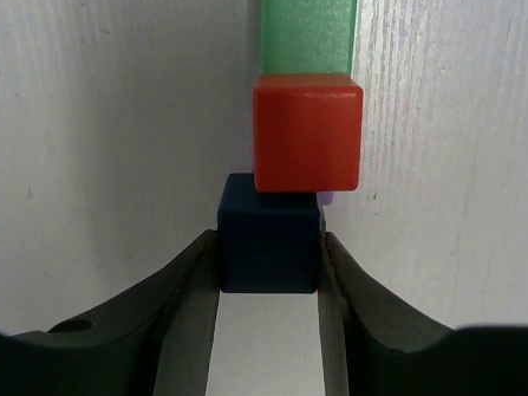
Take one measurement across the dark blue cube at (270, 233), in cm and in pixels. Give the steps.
Actual size ≈ 3.0 cm
Edges: (217, 233), (319, 233)
Size in the image = 319 - 217 = 102 px
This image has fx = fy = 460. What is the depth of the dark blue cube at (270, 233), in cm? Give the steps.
Distance = focal length * actual size / size in the image = 460 * 3.0 / 102 = 13.5 cm
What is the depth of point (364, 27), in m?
0.173
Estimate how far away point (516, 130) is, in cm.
18.8
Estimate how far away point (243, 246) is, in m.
0.137
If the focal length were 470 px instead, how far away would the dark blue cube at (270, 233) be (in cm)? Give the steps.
Distance = focal length * actual size / size in the image = 470 * 3.0 / 102 = 13.8 cm
